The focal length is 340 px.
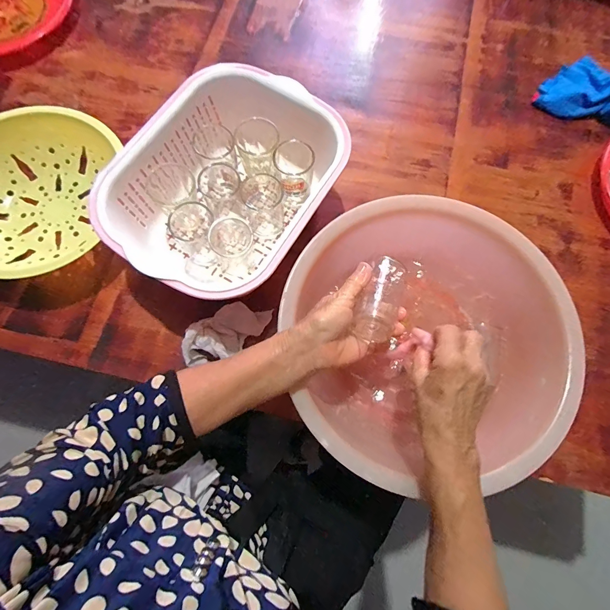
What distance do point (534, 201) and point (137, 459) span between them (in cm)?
64.3

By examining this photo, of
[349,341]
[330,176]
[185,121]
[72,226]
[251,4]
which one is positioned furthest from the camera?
[251,4]

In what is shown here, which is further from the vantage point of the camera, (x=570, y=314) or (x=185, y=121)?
(x=185, y=121)

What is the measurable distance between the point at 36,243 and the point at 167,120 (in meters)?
0.27

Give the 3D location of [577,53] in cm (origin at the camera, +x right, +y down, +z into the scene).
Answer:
(50.5, -46.7, 63.5)

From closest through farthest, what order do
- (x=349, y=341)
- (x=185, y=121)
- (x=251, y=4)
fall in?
(x=349, y=341) < (x=185, y=121) < (x=251, y=4)

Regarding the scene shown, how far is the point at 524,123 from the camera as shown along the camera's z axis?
58.9 cm

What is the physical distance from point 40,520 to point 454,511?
295 millimetres

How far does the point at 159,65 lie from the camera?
60.3cm

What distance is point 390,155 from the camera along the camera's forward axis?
0.56m

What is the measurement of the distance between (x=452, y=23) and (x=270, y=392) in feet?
2.50

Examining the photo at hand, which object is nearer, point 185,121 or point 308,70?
point 185,121

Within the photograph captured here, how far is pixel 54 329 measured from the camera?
1.542 ft

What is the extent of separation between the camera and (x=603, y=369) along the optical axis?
47.9 cm

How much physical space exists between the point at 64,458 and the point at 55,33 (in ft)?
2.39

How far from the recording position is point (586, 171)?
565 millimetres

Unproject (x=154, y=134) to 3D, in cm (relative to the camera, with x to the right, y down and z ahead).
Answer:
(-18.9, -21.5, 43.0)

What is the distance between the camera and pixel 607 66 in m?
0.62

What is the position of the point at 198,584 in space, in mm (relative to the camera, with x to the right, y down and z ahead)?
(-74, 194, 238)

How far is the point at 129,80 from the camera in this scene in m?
0.58

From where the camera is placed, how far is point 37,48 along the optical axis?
0.59 metres

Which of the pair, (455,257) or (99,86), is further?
(99,86)

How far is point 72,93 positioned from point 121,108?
0.10m
